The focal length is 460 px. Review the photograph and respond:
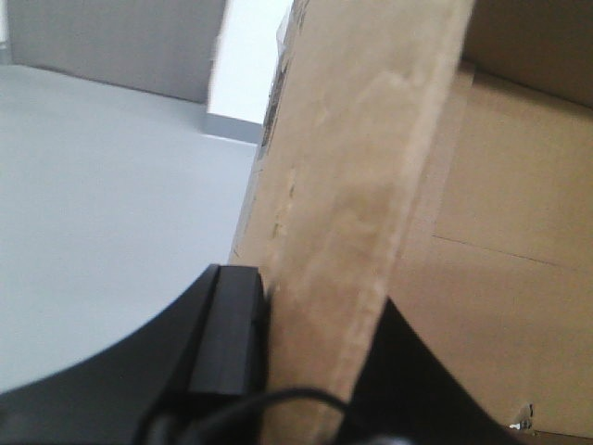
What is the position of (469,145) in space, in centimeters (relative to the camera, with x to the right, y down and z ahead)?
(14.2, -4.3, 35.5)

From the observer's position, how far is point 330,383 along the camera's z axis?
2.56 inches

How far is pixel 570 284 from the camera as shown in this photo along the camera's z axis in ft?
1.227

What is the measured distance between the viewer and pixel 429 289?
35.5 centimetres

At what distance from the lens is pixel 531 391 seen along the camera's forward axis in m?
0.370

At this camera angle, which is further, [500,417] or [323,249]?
[500,417]

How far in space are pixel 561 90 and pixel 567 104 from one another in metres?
0.029

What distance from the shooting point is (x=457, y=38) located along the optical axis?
6.4cm

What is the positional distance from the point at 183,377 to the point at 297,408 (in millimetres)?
18

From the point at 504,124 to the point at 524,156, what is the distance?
0.030 metres

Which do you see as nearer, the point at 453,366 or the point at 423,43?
the point at 423,43

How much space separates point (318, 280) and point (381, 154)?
2.5 cm

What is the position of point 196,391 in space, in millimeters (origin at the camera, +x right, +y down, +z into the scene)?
(-14, 30, 72)

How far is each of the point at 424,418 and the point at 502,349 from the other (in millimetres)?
345

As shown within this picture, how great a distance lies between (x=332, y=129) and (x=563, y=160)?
347 mm

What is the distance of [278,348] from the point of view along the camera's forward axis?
0.086m

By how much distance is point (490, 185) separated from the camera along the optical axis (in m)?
0.345

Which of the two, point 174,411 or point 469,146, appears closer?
point 174,411

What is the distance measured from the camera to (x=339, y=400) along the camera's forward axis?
6.3 cm

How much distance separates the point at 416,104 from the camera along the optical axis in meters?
0.067

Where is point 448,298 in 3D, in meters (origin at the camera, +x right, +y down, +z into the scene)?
(0.125, 0.074, 0.350)
